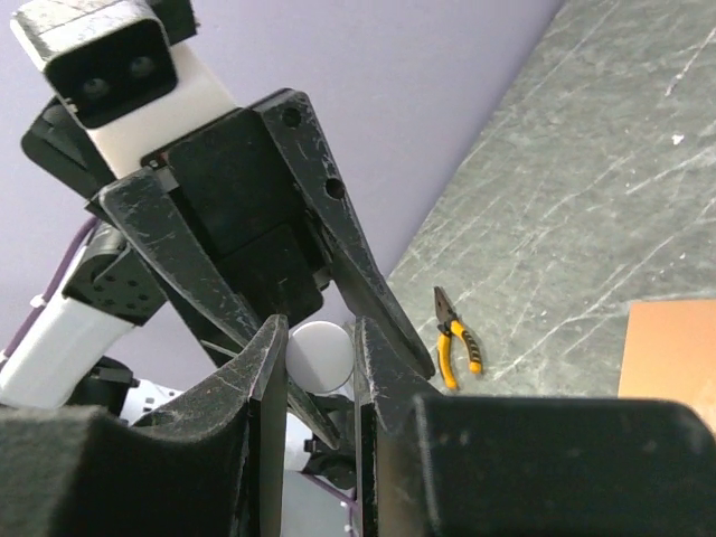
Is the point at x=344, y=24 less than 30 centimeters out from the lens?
No.

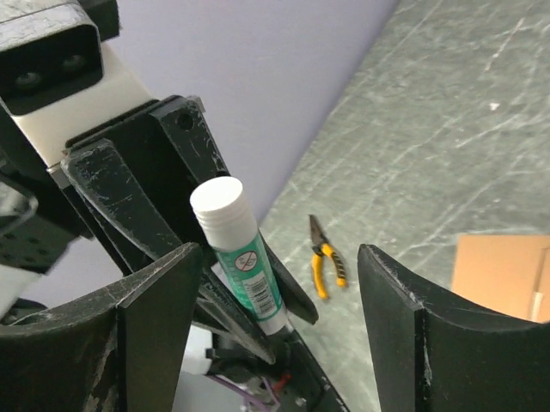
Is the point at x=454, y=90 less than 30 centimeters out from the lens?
No.

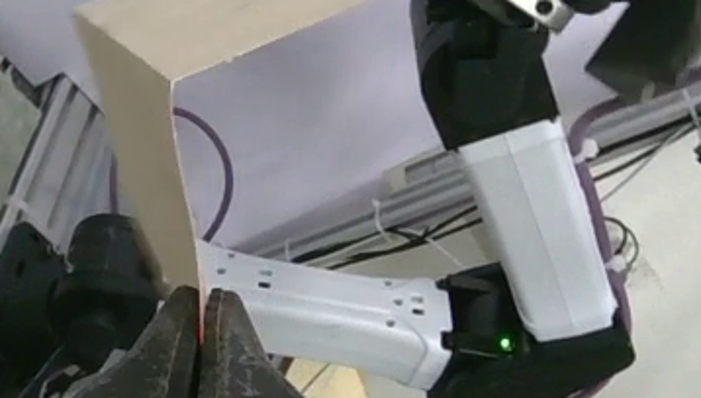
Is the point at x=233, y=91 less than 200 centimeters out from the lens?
Yes.

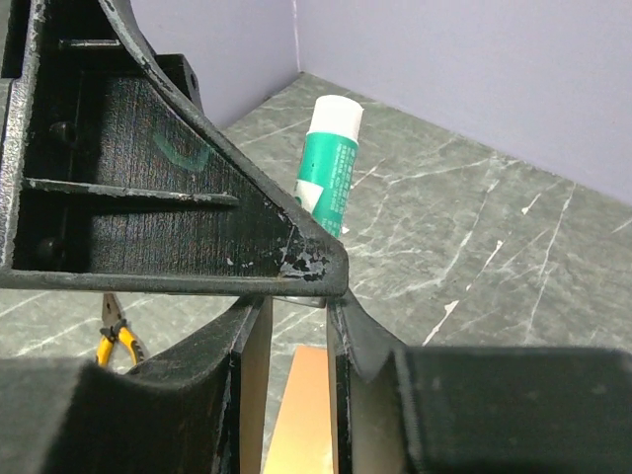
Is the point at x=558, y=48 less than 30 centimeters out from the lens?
No.

